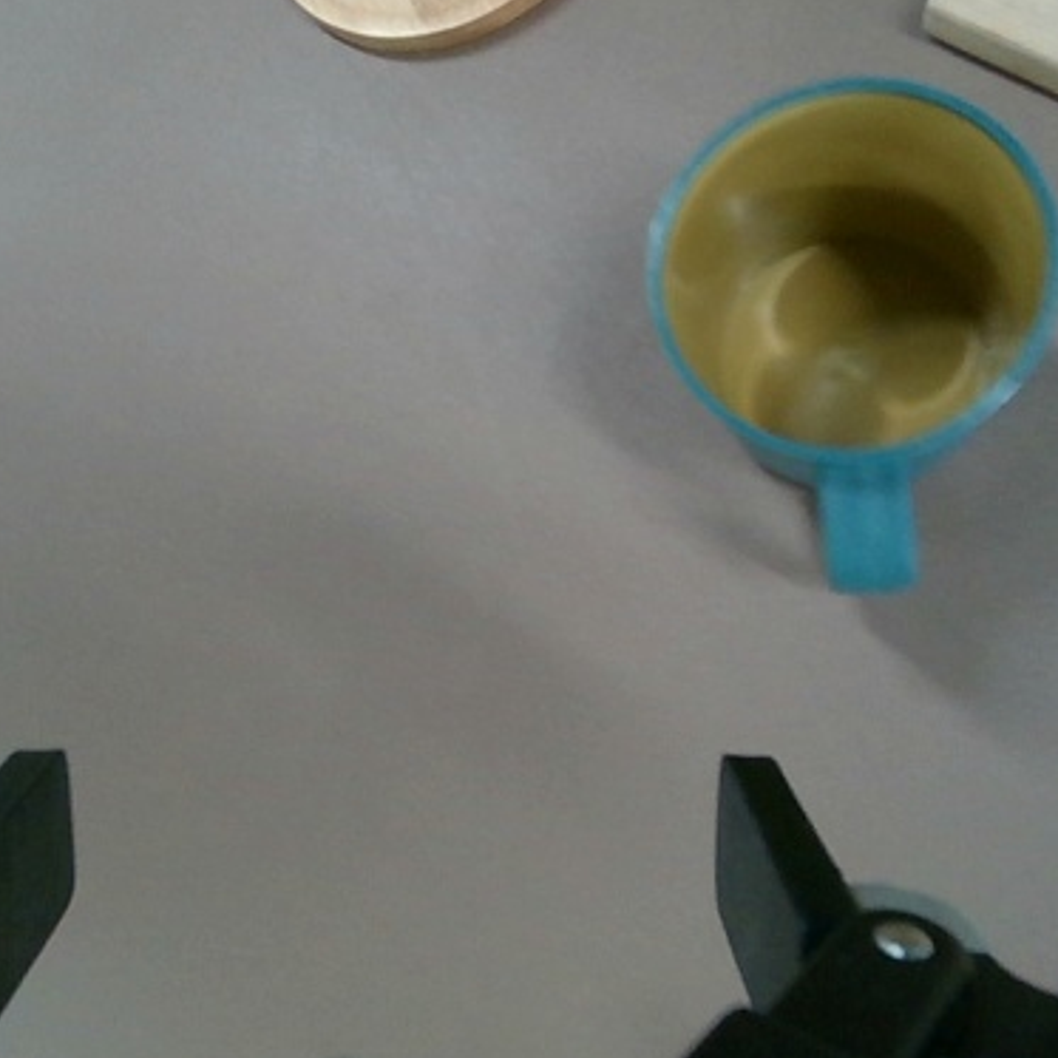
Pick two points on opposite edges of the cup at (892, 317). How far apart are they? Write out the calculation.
Physical size ≈ 8.2 cm
Edges: (745, 115), (973, 429)
Size in pixels = sqrt((973 - 745)^2 + (429 - 115)^2) = 388 px
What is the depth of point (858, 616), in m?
0.302
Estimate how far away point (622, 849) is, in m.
0.311
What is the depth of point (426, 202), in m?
0.373
